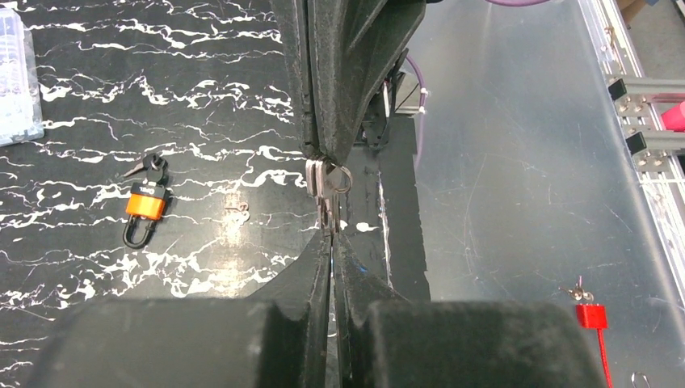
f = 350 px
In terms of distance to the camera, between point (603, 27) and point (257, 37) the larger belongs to point (603, 27).
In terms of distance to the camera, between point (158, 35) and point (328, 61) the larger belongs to point (158, 35).
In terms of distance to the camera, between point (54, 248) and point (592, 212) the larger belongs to point (592, 212).
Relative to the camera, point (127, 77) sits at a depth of 53.4 centimetres.
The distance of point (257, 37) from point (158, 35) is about 15.8 centimetres.
